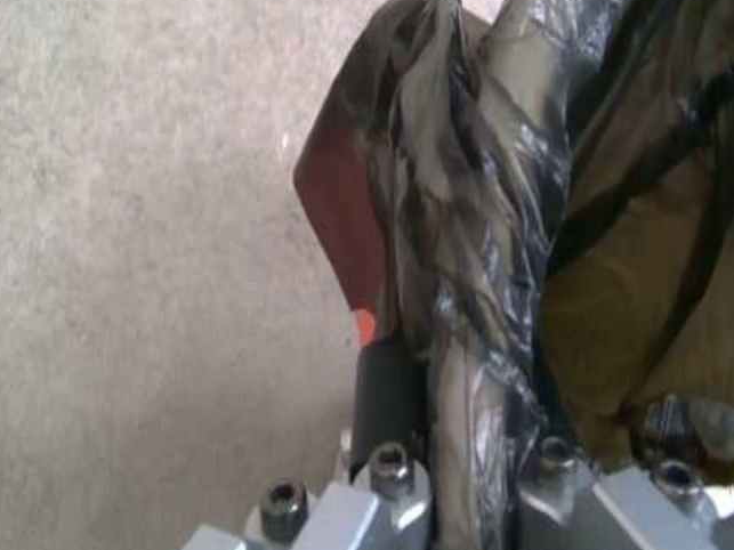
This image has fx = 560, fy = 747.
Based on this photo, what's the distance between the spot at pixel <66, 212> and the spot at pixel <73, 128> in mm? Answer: About 41 millimeters
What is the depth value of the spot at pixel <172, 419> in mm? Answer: About 320 millimeters
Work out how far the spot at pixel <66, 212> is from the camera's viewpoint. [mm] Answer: About 329 millimeters
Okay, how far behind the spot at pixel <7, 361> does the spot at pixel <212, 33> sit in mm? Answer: About 88 millimeters
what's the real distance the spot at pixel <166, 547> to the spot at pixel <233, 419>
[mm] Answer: About 63 millimeters
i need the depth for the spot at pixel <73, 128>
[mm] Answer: About 342 millimeters
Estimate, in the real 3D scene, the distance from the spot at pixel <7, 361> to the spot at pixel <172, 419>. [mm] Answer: About 87 millimeters
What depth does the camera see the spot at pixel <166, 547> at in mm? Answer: About 302 millimeters
